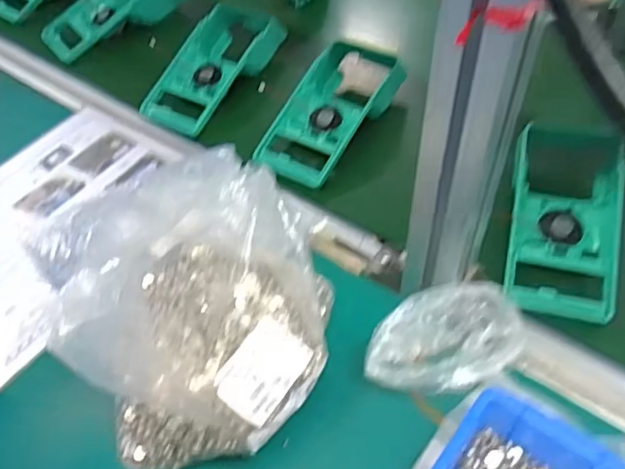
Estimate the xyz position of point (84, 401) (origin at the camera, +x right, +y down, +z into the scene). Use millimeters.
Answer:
(-185, 135, 475)

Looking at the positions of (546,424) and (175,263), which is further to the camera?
(175,263)

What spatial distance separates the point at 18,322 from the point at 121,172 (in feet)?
0.596

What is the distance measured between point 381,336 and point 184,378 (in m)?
0.137

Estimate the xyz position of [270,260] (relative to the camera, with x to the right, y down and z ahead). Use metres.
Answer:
(-0.029, 0.018, 0.405)

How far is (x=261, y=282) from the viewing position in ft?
1.362

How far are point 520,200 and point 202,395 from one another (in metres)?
0.304

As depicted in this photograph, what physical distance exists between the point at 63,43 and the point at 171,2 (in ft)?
0.478

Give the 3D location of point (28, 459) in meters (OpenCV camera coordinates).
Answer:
(-0.221, 0.175, 0.453)

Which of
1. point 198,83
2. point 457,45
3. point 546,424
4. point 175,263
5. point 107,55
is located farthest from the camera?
point 107,55

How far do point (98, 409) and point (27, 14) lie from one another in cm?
57.5

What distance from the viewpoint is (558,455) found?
0.382m

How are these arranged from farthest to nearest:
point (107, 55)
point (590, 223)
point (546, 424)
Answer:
point (107, 55)
point (590, 223)
point (546, 424)

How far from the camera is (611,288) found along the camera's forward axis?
471mm

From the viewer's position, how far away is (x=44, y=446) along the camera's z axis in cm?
45.8

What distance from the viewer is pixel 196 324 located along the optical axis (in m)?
0.407

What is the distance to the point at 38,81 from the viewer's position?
2.262 ft

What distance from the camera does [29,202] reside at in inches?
22.40

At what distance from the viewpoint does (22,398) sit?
0.452 m

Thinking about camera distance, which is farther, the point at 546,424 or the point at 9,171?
the point at 9,171

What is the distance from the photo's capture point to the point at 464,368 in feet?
1.361

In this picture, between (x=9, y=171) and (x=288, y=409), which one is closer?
(x=288, y=409)

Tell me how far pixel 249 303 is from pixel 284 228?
0.062 m
